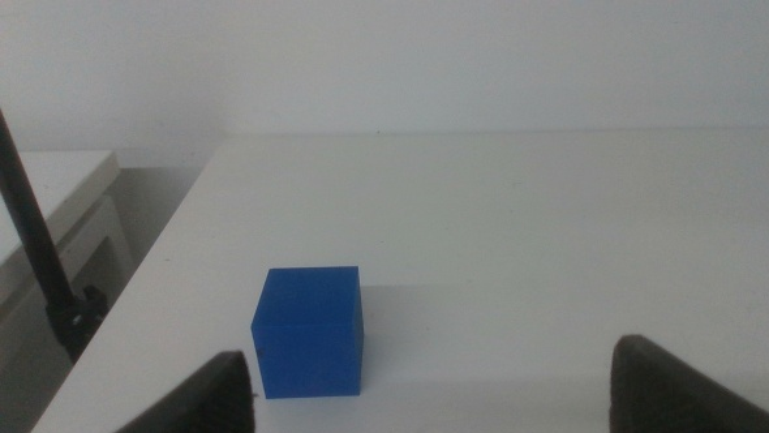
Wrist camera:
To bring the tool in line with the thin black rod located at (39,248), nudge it left.
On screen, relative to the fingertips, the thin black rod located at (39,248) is higher.
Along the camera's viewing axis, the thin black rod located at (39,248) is 44.8 centimetres out.
